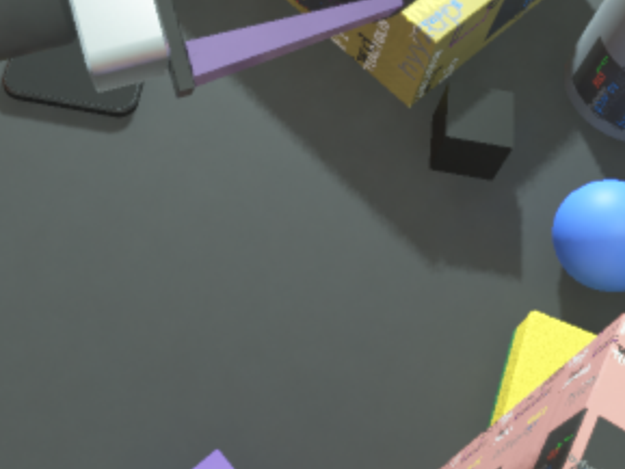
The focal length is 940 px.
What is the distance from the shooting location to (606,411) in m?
0.254

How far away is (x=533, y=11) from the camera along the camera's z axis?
1.928 ft

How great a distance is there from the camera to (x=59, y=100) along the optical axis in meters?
0.502

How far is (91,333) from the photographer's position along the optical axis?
0.457 meters

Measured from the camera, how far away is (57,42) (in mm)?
298

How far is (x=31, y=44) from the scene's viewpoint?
29.4 centimetres

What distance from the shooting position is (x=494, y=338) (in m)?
0.487

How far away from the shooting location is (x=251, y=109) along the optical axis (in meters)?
0.526
